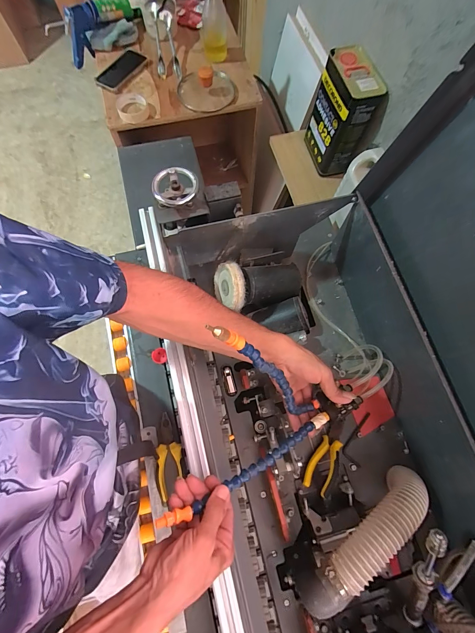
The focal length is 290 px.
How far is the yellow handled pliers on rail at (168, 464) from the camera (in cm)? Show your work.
Endpoints: (163, 411), (165, 506)
Physical size ≈ 17.8 cm
Apparent size = √((165 - 163)² + (506 - 411)²) = 95 px
Distance from the camera = focal length · physical size / apparent size = 290 · 17.8 / 95 = 54.3 cm
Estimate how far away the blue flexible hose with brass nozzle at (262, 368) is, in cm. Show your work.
Endpoints: (221, 327), (306, 413)
Physical size ≈ 16.5 cm
Apparent size = √((306 - 221)² + (413 - 327)²) = 121 px
Distance from the camera = focal length · physical size / apparent size = 290 · 16.5 / 121 = 39.5 cm
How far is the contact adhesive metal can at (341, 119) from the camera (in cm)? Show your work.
Endpoints: (359, 46), (322, 177)
Physical size ≈ 36.9 cm
Apparent size = √((359 - 322)² + (177 - 46)²) = 136 px
Distance from the camera = focal length · physical size / apparent size = 290 · 36.9 / 136 = 78.7 cm
